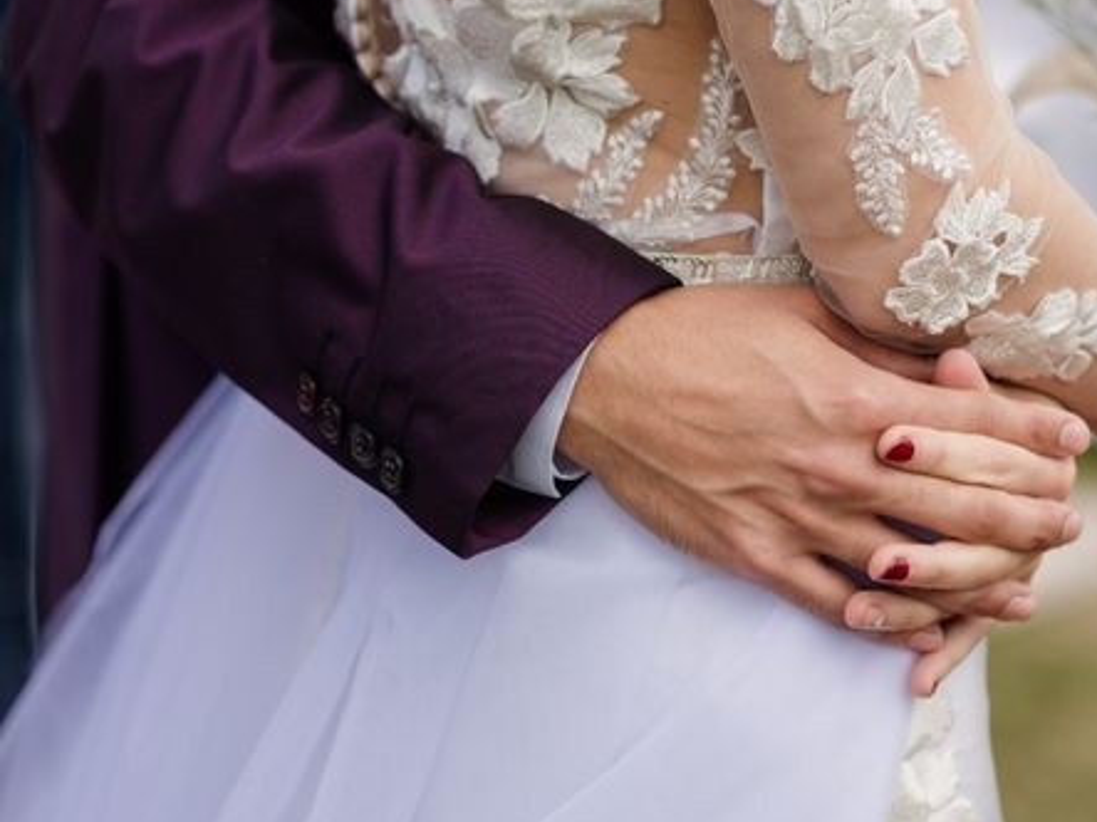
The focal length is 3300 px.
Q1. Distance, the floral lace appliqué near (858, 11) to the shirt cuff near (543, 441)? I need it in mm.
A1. 199 mm.

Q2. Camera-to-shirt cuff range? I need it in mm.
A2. 1179 mm.

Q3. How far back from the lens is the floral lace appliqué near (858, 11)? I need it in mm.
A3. 1103 mm.

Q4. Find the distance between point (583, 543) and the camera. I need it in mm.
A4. 1210 mm.

